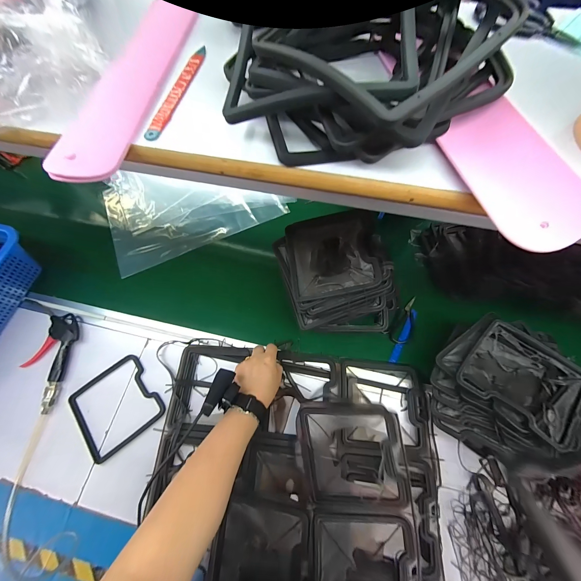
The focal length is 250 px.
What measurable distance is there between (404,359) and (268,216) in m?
0.47

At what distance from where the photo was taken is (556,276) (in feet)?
1.41

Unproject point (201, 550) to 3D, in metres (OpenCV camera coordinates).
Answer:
(-0.094, 0.275, 0.265)

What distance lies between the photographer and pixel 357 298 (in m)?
0.40

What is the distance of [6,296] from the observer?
21.44 inches

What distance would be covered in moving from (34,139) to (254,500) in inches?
22.21

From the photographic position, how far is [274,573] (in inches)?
15.20

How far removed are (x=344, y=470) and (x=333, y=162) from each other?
1.562 ft

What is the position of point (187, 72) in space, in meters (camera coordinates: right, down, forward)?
(-0.108, -0.228, 0.264)

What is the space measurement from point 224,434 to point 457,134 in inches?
16.55

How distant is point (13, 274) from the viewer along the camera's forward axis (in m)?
0.54

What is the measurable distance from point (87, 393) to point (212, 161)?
1.773ft

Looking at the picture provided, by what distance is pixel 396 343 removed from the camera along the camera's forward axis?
529mm

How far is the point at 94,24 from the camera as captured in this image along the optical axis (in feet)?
0.92

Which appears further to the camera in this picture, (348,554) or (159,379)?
(159,379)

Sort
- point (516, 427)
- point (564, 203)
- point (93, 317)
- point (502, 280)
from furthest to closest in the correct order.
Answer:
point (93, 317) → point (502, 280) → point (516, 427) → point (564, 203)

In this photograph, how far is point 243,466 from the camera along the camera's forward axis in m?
0.44

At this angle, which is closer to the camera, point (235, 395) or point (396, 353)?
point (235, 395)

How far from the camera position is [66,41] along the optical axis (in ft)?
0.78

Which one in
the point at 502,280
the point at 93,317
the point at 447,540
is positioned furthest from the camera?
the point at 93,317

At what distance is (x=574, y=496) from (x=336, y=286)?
0.51 m

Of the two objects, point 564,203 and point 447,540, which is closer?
point 564,203

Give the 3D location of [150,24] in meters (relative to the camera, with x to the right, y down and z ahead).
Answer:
(-0.159, -0.302, 0.286)
